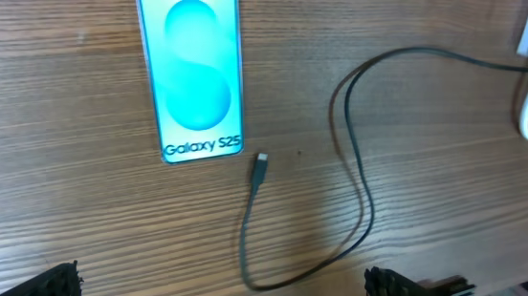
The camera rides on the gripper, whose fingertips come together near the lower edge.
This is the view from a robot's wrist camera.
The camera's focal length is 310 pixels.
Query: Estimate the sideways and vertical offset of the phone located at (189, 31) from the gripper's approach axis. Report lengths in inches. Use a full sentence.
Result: To center the phone located at (189, 31) on the tool axis, the gripper moves 1.1 inches to the left and 2.6 inches up.
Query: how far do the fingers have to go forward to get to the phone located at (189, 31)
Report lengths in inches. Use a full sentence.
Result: Along the gripper's pointing direction, the phone lies ahead of the fingertips by 6.8 inches.
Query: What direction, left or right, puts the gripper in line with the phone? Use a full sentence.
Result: Relative to the end effector, the phone falls on the left.
